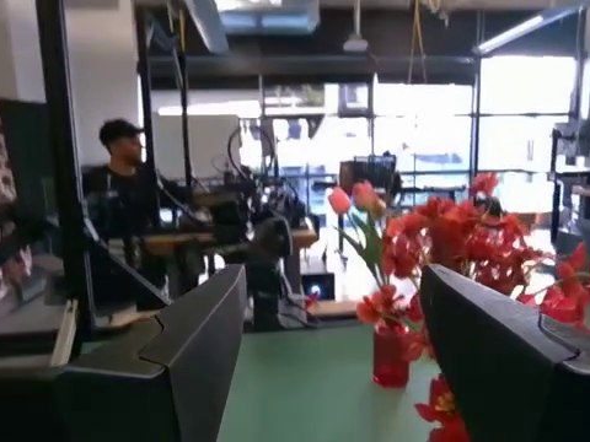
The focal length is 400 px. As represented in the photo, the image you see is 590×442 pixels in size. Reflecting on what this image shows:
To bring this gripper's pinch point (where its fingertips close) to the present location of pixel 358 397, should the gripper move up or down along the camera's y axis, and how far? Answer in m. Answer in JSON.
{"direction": "down", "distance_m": 0.256}

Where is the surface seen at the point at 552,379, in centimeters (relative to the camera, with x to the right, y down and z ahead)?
(3.8, 2.4, 5.8)

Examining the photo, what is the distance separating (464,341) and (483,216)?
31.8 cm

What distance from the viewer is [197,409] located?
0.234 feet

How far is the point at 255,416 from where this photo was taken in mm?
580

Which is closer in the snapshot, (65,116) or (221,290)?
(221,290)

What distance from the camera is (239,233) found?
64.7cm

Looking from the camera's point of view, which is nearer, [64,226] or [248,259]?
[248,259]

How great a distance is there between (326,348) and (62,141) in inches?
24.73

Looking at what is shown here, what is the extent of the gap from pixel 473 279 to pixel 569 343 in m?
0.328

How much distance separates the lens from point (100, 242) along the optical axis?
79.3 centimetres

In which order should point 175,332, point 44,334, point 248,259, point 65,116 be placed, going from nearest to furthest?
1. point 175,332
2. point 248,259
3. point 65,116
4. point 44,334

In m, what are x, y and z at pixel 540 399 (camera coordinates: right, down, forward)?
(0.038, 0.028, 0.060)

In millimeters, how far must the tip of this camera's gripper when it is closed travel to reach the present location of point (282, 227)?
511

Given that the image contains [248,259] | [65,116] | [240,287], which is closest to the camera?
[240,287]

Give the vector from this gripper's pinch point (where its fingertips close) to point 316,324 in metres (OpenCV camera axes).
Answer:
(0.033, 0.203, 0.743)

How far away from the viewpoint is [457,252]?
0.364 m

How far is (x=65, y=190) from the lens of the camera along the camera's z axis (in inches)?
29.55

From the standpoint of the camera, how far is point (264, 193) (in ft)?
2.431

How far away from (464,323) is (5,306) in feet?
13.246

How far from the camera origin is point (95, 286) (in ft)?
2.740

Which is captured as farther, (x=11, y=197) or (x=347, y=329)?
(x=11, y=197)

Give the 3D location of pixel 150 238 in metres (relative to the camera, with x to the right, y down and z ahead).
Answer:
(-0.685, 0.084, 1.915)

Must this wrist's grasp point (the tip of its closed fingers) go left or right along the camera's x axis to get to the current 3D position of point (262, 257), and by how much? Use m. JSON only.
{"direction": "left", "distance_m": 0.062}

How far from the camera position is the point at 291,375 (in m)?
0.690

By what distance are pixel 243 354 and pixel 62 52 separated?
2.085 feet
